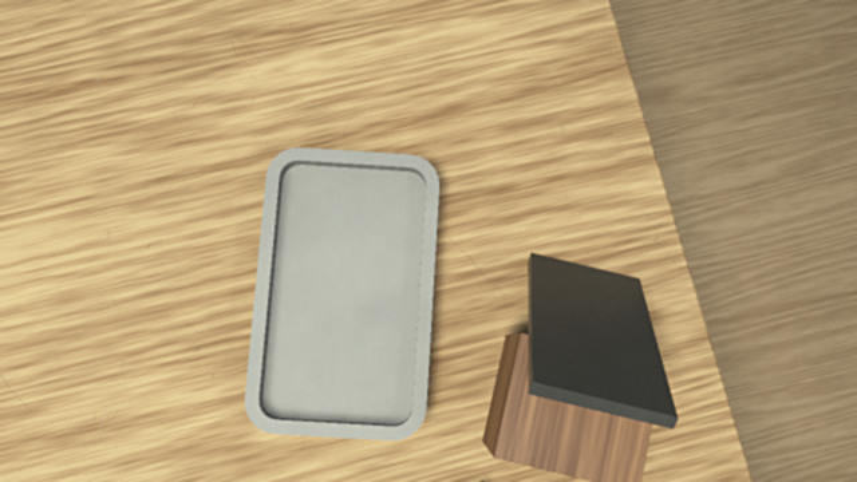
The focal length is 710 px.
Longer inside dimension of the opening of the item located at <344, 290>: 0.157 m
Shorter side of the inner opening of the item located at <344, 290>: 0.091 m
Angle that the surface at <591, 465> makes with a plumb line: 90°
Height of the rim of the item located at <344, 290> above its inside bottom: 0.011 m
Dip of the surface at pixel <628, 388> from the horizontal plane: 53°
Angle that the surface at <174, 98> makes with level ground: 0°
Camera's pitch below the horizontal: 82°
